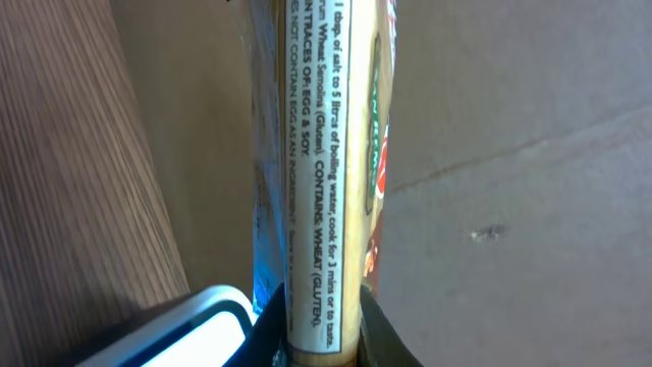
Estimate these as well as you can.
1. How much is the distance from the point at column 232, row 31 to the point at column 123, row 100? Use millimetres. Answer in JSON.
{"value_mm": 110}
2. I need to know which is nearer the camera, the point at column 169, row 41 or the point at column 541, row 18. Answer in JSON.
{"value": "point at column 541, row 18"}
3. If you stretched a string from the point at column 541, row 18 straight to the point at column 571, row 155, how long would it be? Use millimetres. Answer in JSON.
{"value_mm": 84}
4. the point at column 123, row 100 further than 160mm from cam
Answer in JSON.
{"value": true}
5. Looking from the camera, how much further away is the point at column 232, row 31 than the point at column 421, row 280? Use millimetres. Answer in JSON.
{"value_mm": 53}
